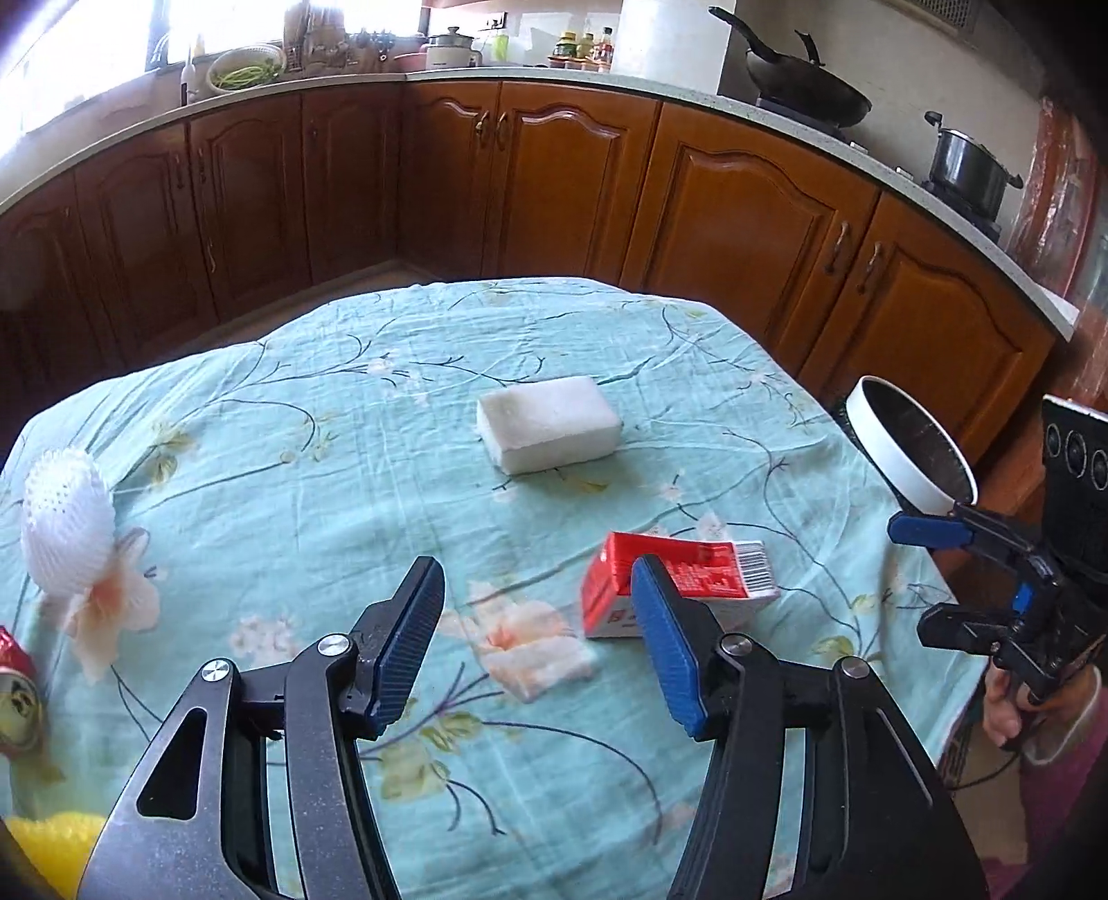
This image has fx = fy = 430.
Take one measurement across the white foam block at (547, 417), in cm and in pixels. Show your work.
Physical size ≈ 5.4 cm
Edges: (540, 382), (558, 466)
Size in the image = √((558 - 540)² + (466 - 382)²) = 86 px
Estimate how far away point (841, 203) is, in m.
0.505
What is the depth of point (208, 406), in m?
0.252
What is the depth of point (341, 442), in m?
0.251
